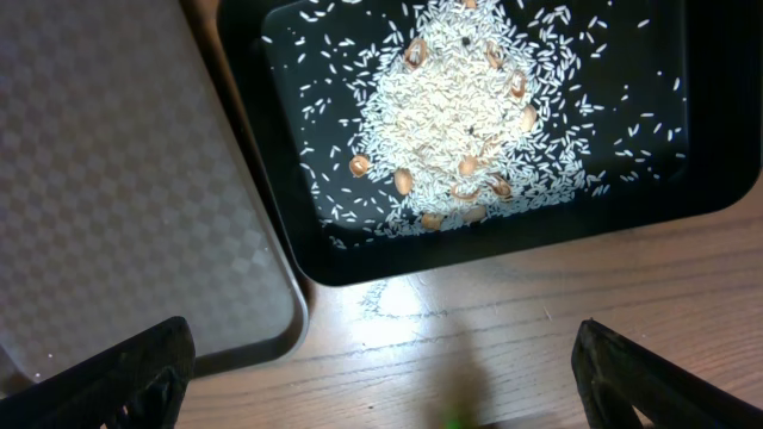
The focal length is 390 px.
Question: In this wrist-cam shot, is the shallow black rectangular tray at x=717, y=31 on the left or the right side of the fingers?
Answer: Right for the shallow black rectangular tray.

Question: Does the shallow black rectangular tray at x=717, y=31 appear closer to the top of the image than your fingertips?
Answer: Yes.

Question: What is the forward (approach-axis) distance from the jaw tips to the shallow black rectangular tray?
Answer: About 0.163 meters, forward only.

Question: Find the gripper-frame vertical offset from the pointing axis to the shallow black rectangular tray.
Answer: Should be 0.074 meters up.

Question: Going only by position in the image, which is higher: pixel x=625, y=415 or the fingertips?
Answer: The fingertips are higher in the image.

